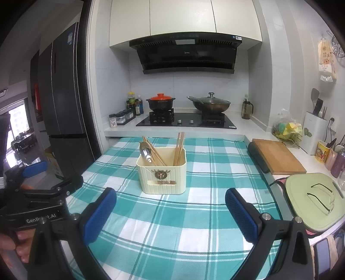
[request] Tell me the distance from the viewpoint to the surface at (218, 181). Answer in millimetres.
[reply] I'd say 488 mm.
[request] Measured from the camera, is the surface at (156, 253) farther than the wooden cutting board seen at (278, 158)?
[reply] no
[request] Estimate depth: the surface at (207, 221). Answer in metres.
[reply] 0.337 m, roughly.
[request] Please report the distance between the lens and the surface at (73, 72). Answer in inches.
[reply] The depth is 27.2 in.
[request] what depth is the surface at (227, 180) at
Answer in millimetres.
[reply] Maybe 485 mm.
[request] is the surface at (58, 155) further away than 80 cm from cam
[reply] yes
